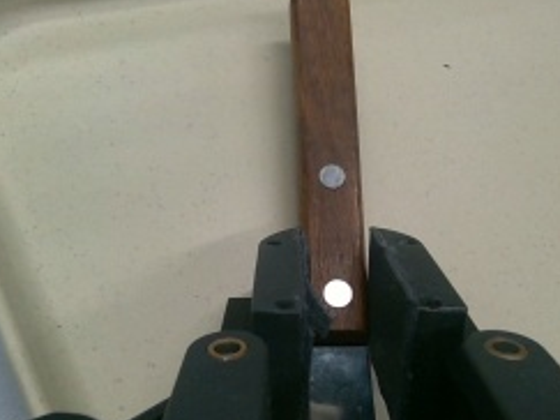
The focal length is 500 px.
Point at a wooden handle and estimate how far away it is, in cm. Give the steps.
Pixel: (330, 211)
Opposite edges: (300, 167), (358, 164)
Size in the image = √((358 - 300)² + (167 - 164)²) = 58 px
Actual size ≈ 1.2 cm
Distance = focal length · actual size / size in the image = 500 · 1.2 / 58 = 10.3 cm
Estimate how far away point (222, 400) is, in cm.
6.2
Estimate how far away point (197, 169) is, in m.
0.121
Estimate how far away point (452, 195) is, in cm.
14.1
